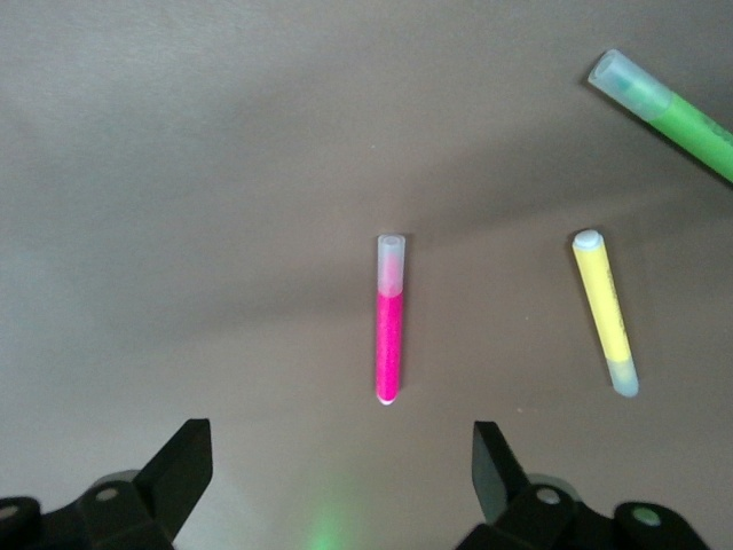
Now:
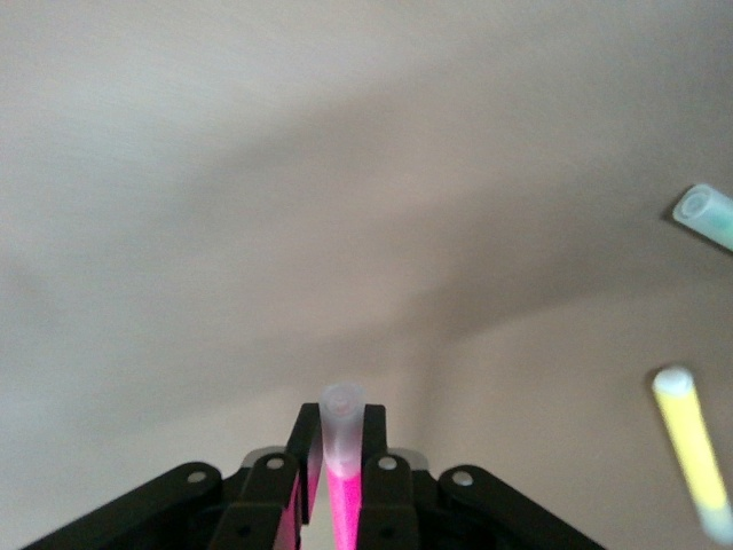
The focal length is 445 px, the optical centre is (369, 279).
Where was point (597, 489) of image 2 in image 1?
[527, 348]
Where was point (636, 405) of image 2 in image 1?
[559, 264]
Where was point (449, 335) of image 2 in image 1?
[402, 190]
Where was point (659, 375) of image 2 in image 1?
[576, 236]
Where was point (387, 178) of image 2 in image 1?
[351, 34]
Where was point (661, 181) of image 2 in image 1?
[579, 47]
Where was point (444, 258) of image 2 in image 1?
[399, 115]
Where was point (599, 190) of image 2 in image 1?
[528, 54]
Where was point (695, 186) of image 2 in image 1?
[607, 51]
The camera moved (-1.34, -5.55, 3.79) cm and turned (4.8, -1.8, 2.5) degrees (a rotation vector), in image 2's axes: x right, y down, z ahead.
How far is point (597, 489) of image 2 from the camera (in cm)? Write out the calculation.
In image 1: (527, 348)
Lens distortion: small
Corrected for the turn = (527, 348) rotated by (-4.8, 1.8, -2.5) degrees = (549, 380)
Parallax in y = 380 - 489 = -109 px
Pixels from centre = 380 - 279 = 101 px
Depth = (focal length · move down - pixels from centre · move ahead) / parallax = (445 · (-5.55) - 101 · 3.79) / (-109) = (-2469.75 - 382.79) / (-109) = -2852.54 / (-109) = 26.2 cm
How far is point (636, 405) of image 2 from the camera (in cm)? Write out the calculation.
In image 1: (559, 264)
Lens distortion: small
Corrected for the turn = (559, 264) rotated by (-4.8, 1.8, -2.5) degrees = (576, 293)
Parallax in y = 293 - 405 = -112 px
Pixels from centre = 293 - 279 = 14 px
Depth = (focal length · move down - pixels from centre · move ahead) / parallax = (445 · (-5.55) - 14 · 3.79) / (-112) = (-2469.75 - 53.06) / (-112) = -2522.81 / (-112) = 22.5 cm
